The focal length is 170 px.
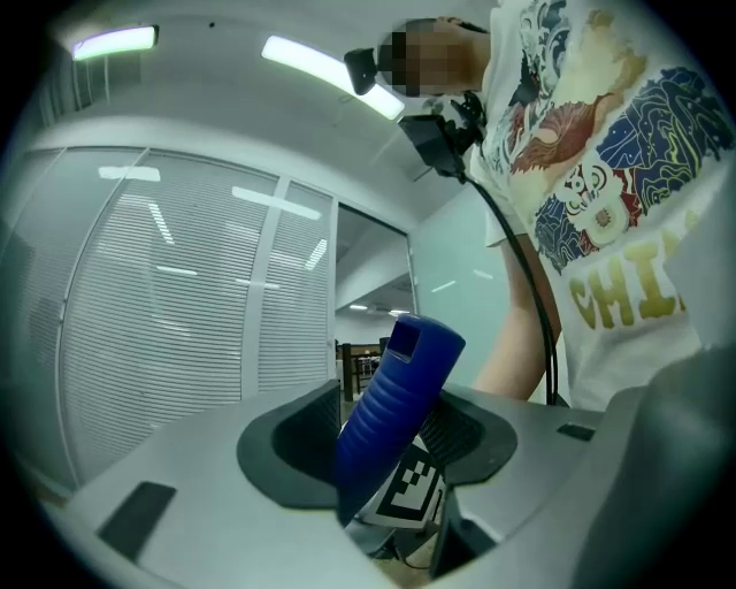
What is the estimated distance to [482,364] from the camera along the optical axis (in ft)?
3.943

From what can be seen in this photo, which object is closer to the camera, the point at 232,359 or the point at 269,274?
the point at 232,359

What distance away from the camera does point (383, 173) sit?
6.826ft

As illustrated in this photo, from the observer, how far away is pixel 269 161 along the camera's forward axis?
110.7 cm

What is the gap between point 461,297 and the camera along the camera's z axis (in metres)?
1.424

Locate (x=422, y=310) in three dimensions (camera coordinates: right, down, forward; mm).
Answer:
(494, 171, 1719)

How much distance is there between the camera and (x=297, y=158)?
128.2 cm

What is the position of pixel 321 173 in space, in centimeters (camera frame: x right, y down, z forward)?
(-49.7, -113.9, 141.2)

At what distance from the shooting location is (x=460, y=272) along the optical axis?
4.772 feet

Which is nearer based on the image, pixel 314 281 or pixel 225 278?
pixel 225 278

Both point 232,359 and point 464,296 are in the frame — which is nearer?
point 232,359

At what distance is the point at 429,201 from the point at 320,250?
6.408 ft

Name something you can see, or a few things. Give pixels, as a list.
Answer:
- shirt (610, 208)
- blue grip (397, 392)

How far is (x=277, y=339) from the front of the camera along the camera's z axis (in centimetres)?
89.8

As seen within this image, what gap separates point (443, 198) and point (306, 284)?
2.169 m

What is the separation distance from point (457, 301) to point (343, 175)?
1.679 metres

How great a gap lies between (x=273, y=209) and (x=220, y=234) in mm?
402

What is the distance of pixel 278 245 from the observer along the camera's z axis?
1.044 meters
